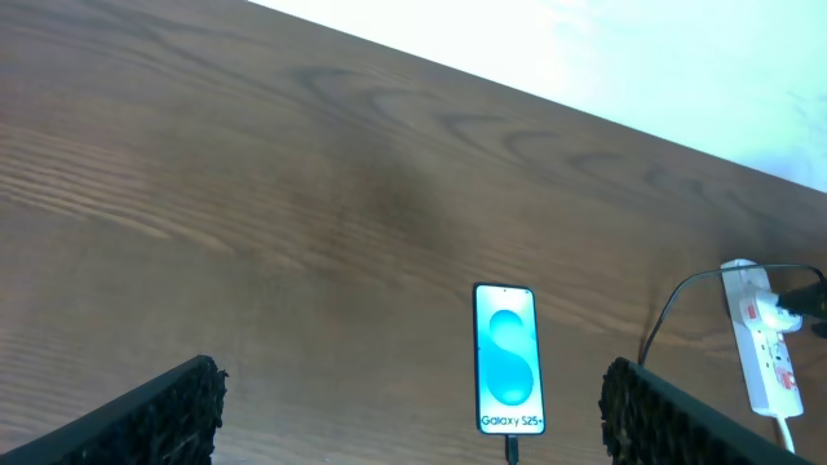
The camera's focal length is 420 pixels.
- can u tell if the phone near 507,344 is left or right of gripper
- right
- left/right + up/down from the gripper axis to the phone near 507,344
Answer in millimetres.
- right: 101 millimetres / down: 244 millimetres
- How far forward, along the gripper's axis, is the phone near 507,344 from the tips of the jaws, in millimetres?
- 294 millimetres
